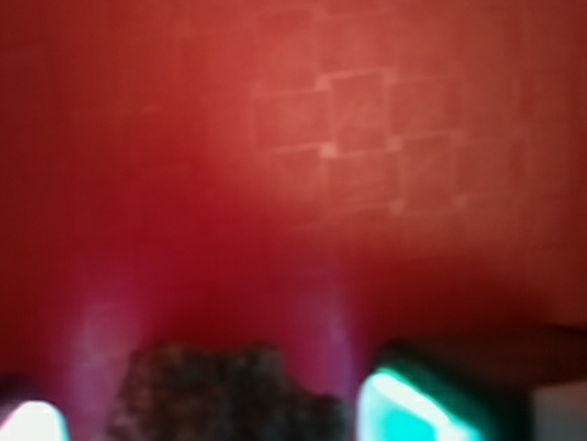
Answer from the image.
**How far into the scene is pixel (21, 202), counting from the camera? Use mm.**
65 millimetres

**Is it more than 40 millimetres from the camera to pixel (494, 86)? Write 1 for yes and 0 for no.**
1

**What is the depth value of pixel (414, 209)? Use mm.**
75 millimetres

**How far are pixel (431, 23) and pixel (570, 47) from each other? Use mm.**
23 millimetres

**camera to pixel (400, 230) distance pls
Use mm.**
75 millimetres

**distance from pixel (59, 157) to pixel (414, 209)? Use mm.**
55 millimetres

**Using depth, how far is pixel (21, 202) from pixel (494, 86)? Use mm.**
74 millimetres

